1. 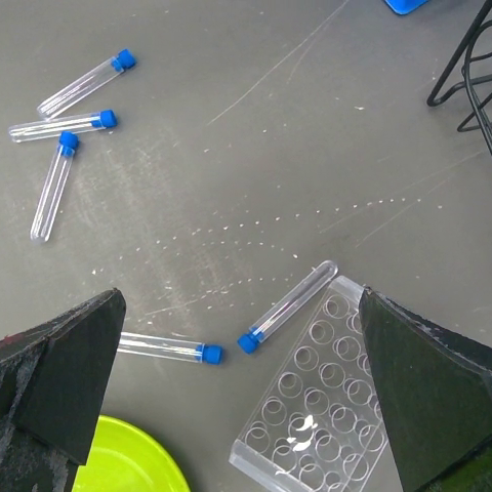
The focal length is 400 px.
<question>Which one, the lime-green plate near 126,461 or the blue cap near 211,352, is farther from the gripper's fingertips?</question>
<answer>The lime-green plate.</answer>
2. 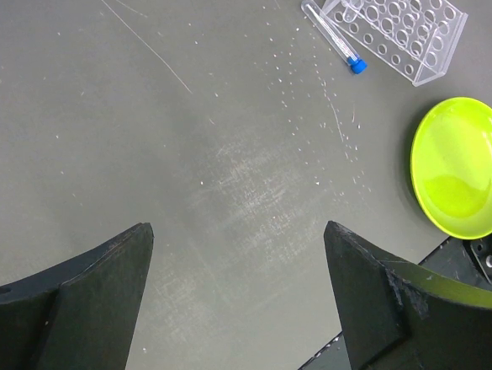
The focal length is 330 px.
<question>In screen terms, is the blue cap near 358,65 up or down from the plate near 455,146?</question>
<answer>Up.</answer>
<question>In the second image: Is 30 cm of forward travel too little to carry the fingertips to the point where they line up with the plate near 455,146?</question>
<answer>Nope.</answer>
